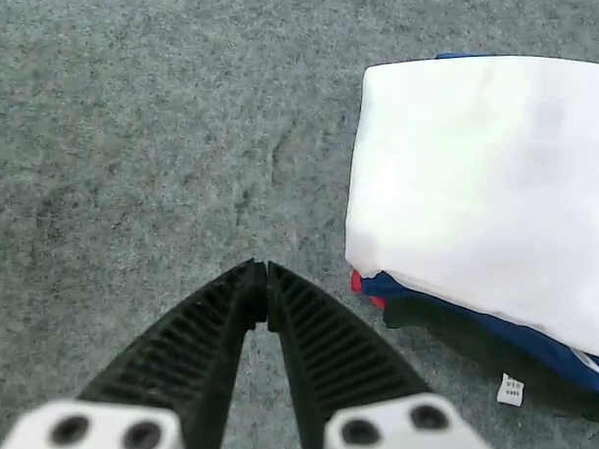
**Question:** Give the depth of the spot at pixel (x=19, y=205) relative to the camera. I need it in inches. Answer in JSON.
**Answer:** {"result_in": 9.7}

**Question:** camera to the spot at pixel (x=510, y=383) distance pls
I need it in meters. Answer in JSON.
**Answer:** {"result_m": 0.242}

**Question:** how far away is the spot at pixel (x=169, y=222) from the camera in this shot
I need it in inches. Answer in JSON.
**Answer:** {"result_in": 9.9}

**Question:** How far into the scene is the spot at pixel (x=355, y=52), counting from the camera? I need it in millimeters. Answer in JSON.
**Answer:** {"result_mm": 282}

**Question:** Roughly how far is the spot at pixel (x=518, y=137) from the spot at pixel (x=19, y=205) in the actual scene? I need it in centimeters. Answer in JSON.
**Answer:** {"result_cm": 26.4}

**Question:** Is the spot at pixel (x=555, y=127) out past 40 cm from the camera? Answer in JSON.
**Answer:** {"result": false}

